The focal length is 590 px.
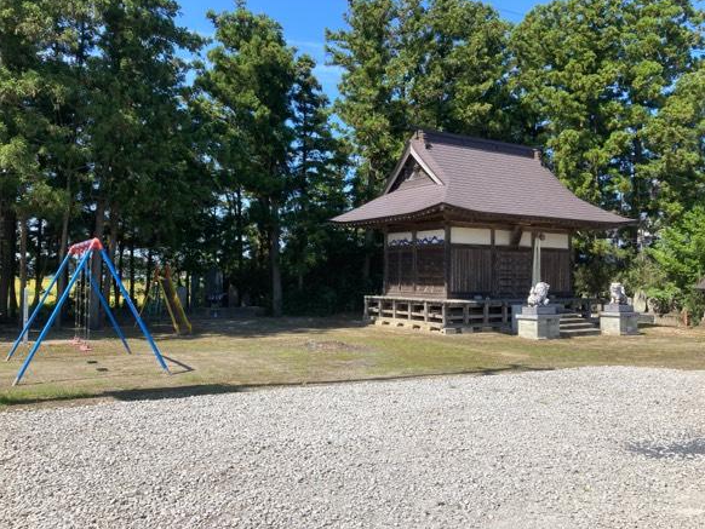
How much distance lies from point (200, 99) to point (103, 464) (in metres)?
17.8

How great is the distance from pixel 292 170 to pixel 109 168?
7.81 meters

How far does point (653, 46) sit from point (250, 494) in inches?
940

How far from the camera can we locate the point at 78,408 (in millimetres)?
6320

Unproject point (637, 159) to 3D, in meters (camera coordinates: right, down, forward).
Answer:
(11.12, -4.11, 23.11)

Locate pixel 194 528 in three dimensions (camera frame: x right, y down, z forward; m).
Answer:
(-0.93, 1.55, 3.48)

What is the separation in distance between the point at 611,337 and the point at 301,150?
12.7m

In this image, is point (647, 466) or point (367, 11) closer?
point (647, 466)

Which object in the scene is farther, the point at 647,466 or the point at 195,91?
the point at 195,91

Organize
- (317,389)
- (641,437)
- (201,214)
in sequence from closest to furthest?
(641,437)
(317,389)
(201,214)

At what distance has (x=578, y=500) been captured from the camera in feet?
13.1

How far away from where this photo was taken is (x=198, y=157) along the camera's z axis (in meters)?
18.2

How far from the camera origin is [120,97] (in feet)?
49.0

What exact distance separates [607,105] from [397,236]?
10446 millimetres

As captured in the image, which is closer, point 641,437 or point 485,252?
point 641,437

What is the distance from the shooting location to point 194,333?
15.6m

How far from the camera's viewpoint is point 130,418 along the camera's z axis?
5855 millimetres

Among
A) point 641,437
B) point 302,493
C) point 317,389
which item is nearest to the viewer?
point 302,493

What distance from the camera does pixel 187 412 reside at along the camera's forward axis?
619 cm

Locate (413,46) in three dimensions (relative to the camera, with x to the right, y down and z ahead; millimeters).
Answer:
(2445, -8731, 23587)

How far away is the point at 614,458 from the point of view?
16.1ft

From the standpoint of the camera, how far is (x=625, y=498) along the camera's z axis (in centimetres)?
405

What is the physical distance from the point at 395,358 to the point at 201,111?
470 inches
